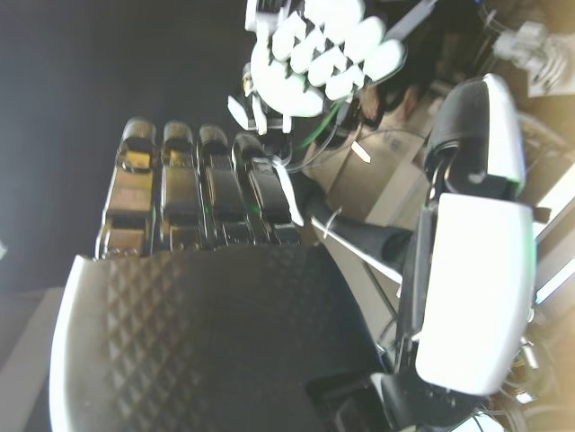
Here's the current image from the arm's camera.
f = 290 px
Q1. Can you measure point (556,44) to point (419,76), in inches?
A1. Just about 24.5 in.

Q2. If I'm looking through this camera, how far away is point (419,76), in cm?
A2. About 126.7 cm from the camera.

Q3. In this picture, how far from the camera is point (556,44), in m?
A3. It's about 0.693 m away.

